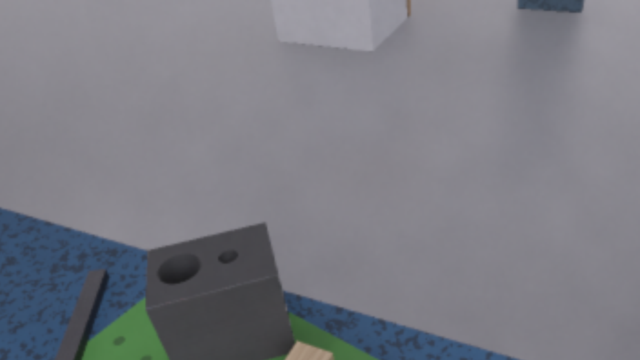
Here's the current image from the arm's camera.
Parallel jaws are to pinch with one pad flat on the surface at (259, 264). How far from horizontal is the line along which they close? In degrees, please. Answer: 90 degrees
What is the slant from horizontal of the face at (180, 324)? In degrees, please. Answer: 90 degrees
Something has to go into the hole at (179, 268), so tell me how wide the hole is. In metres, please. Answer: 0.026 meters
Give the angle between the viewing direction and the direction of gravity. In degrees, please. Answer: 55 degrees
